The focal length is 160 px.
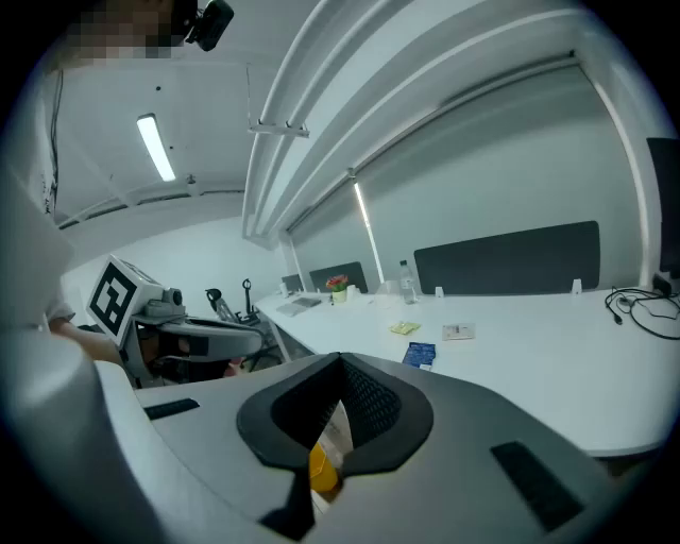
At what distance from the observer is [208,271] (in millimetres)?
2547

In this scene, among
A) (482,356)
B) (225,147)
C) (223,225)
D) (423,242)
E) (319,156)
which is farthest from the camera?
(223,225)

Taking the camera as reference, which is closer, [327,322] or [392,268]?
[327,322]

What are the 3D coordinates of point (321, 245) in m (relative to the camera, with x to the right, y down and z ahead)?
(-0.251, -0.368, 2.028)

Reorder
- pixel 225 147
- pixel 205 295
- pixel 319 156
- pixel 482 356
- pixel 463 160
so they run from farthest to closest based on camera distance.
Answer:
pixel 205 295 → pixel 225 147 → pixel 319 156 → pixel 463 160 → pixel 482 356

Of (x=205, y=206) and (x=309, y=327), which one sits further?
(x=205, y=206)

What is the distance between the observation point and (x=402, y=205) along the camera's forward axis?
104.4 cm

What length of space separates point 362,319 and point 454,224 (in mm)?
758

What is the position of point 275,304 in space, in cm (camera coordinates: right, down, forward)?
(-76.5, 34.8, 179.4)

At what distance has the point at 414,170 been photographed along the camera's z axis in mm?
883

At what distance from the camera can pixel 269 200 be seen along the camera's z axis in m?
2.200

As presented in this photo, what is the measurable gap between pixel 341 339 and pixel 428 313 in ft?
1.236

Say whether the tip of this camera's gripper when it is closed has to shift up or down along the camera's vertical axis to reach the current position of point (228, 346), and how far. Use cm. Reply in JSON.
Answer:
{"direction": "down", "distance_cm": 2.3}

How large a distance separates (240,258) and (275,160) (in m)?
2.366

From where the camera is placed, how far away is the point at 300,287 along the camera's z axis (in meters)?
2.080

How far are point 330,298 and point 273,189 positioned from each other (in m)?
1.659

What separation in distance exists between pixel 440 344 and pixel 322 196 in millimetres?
1749

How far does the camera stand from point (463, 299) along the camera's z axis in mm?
611

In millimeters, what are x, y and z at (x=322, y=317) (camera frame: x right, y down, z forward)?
(-113, 258, 957)

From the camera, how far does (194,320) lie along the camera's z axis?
0.157 metres

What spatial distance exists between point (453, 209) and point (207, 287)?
3646mm

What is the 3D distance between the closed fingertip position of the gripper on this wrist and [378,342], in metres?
0.486

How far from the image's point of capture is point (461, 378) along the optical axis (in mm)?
273

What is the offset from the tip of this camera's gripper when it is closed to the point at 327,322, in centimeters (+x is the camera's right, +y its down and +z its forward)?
(-6.5, 20.6, 74.5)

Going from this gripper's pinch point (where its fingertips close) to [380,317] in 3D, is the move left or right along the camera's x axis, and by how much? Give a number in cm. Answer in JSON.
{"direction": "right", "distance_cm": 19.3}

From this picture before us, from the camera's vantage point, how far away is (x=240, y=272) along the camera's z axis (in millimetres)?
2896

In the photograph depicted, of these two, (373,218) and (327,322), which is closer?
(327,322)
